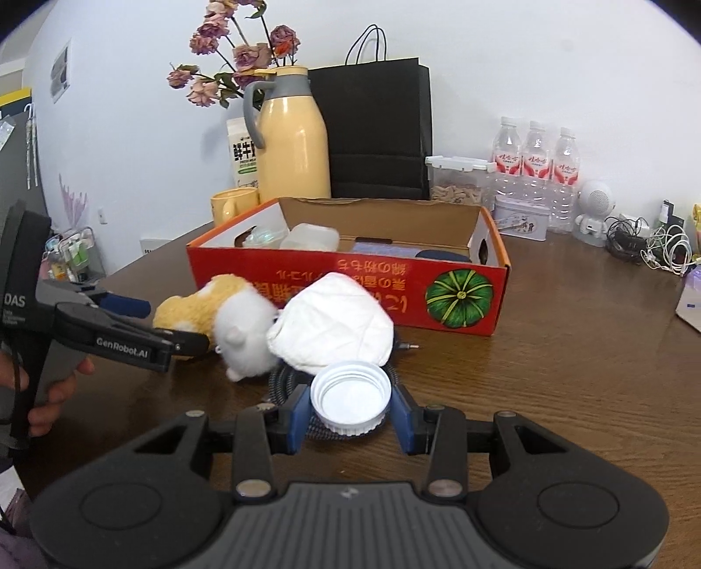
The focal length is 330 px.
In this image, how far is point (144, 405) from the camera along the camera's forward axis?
8.70 inches

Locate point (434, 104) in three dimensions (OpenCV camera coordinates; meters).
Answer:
(0.178, -0.452, 0.572)

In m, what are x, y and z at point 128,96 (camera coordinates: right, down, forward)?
(-0.892, -0.881, 0.848)

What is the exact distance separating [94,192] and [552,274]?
1.929 meters

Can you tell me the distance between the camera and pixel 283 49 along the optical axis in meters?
0.420

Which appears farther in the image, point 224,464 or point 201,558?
point 224,464

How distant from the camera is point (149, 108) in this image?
2.768 ft

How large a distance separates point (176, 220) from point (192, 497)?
1.258m

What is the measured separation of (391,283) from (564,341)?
7.12 inches

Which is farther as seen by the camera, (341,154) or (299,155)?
(341,154)

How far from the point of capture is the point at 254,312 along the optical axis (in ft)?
0.751

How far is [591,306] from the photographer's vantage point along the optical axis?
32.2 cm

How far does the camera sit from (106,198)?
1197 mm

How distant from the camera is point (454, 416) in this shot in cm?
8.8

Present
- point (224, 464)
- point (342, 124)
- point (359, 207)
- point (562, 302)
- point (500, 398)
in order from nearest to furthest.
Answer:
point (224, 464) < point (500, 398) < point (562, 302) < point (359, 207) < point (342, 124)

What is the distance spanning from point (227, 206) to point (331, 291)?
373mm

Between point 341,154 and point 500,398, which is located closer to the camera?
point 500,398

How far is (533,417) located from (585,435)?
4.5cm

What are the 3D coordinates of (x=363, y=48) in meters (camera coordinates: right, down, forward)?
(0.028, -0.598, 0.546)

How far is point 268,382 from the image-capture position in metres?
0.244

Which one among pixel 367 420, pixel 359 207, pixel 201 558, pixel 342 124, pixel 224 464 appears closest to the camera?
pixel 201 558

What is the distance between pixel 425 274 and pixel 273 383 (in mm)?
148

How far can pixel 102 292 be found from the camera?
0.759 ft
